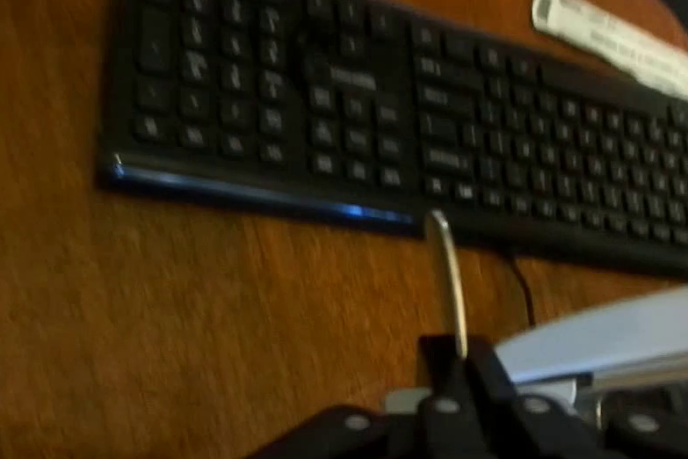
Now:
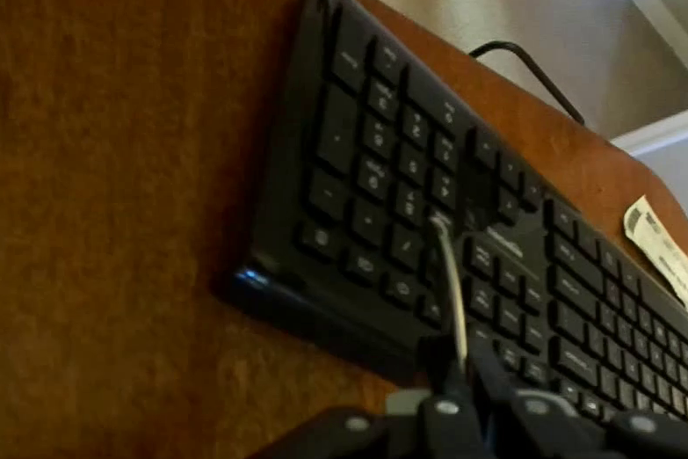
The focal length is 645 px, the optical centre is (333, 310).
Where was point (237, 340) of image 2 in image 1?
[126, 214]
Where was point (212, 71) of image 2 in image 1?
[59, 32]
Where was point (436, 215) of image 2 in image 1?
[268, 78]
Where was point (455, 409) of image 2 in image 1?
on the gripper
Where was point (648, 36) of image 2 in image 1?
out of view
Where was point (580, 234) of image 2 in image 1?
[448, 45]
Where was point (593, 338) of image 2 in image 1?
[470, 134]
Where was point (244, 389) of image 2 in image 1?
[139, 245]
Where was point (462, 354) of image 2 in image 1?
on the gripper
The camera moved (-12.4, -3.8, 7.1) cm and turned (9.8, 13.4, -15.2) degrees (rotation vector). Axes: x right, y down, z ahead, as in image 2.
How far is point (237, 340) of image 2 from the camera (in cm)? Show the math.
Same point in image 1: (126, 214)
Lens distortion: small
Corrected for the turn = (126, 214) rotated by (-9.8, -13.4, 15.2) degrees = (-28, 244)
Shift in x = -28 - 237 = -265 px
Pixels from centre = -28 - 333 = -361 px
Depth = (focal length * move right - pixels from centre * move ahead) / shift = (645 * (-12.4) - (-361) * 7.1) / (-265) = (-7998 - (-2563.1)) / (-265) = -5434.9 / (-265) = 20.5 cm
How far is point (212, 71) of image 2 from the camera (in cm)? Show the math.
Same point in image 1: (59, 32)
Lens distortion: small
Corrected for the turn = (59, 32) rotated by (-9.8, -13.4, 15.2) degrees = (-35, 46)
Shift in x = -35 - 212 = -247 px
Pixels from centre = -35 - 333 = -368 px
Depth = (focal length * move right - pixels from centre * move ahead) / shift = (645 * (-12.4) - (-368) * 7.1) / (-247) = (-7998 - (-2612.8)) / (-247) = -5385.2 / (-247) = 21.8 cm
